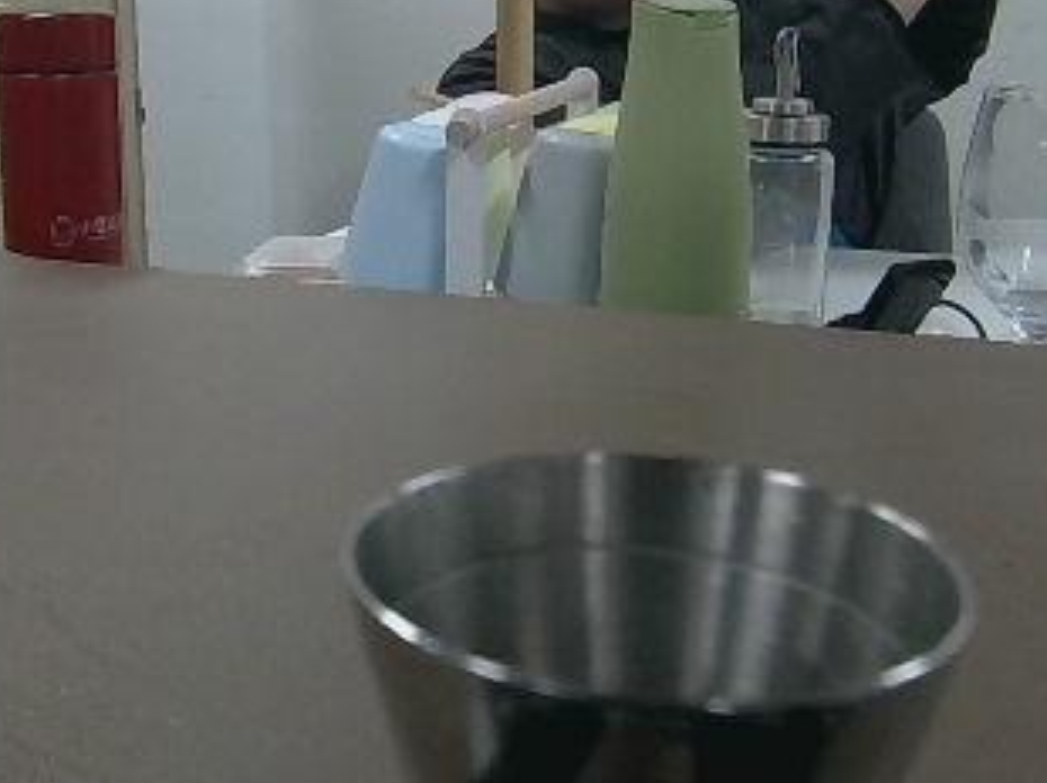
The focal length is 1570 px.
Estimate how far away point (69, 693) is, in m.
0.345
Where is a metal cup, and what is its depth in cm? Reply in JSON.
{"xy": [660, 666], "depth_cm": 13.8}
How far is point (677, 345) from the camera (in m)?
0.621
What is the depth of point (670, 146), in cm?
71.1
